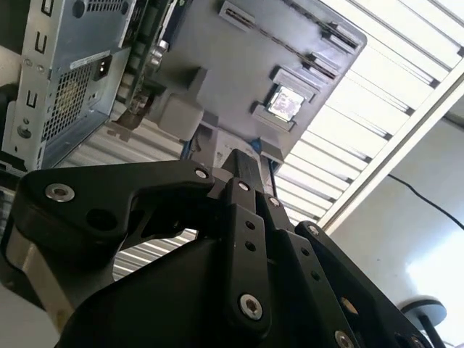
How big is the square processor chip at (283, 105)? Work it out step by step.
Real span ≈ 3.3 cm
Edges: (278, 116), (292, 90)
Span in the image = √((292 - 278)² + (116 - 90)²) = 30 px
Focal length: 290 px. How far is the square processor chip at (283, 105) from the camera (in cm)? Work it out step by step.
Distance = focal length × real span / span in the image = 290 × 3.3 / 30 = 31.9 cm
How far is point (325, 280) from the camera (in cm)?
8.2
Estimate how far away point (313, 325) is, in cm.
6.6
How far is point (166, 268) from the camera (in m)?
0.070
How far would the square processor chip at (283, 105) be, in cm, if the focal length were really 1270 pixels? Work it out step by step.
Distance = focal length × real span / span in the image = 1270 × 3.3 / 30 = 139.7 cm
